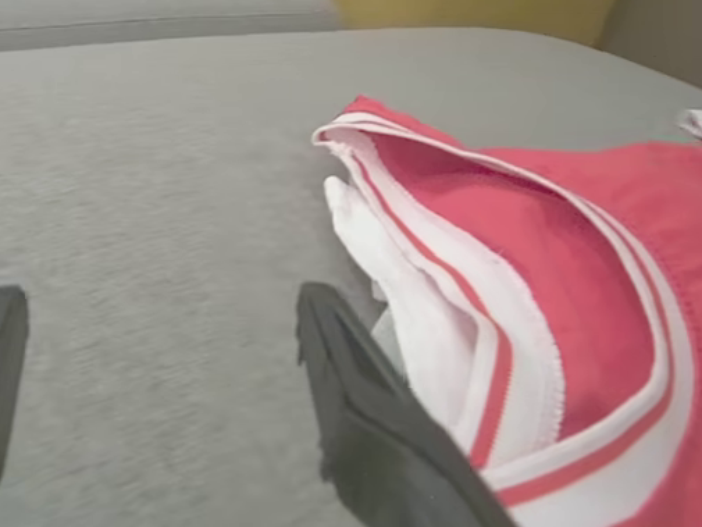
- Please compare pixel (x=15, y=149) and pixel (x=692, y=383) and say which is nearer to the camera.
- pixel (x=692, y=383)
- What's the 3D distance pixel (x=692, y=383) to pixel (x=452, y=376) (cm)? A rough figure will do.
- 6 centimetres
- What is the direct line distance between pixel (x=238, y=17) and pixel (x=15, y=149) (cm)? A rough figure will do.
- 42 centimetres
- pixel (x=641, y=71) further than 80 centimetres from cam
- no
